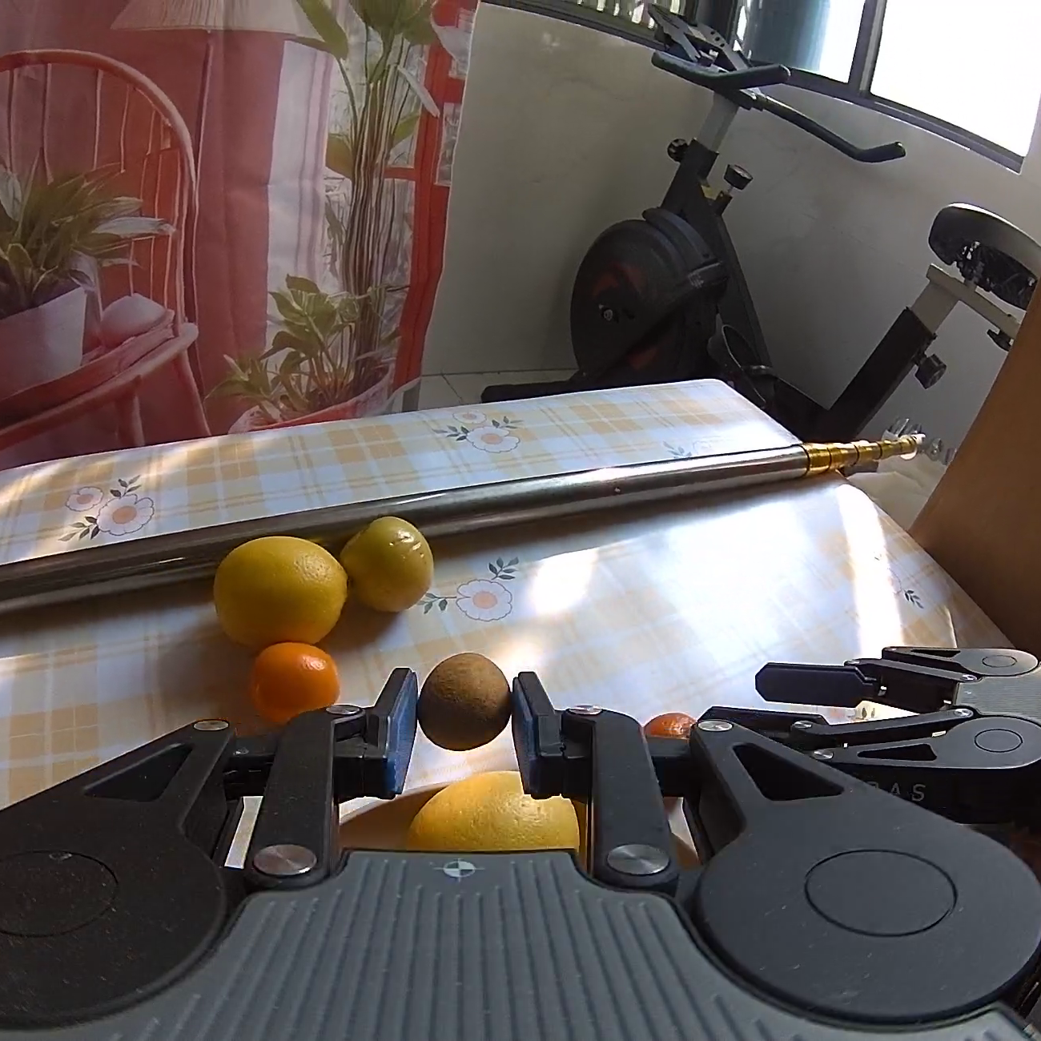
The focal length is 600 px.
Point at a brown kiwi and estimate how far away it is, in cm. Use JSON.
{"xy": [463, 701], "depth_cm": 13.9}
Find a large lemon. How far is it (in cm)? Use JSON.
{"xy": [495, 812], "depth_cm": 17.9}
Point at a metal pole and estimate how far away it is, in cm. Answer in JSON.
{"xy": [552, 488], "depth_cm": 36.5}
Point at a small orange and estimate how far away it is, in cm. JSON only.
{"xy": [295, 681], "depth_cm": 23.8}
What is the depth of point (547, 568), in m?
0.35
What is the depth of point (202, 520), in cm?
34.2
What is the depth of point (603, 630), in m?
0.32
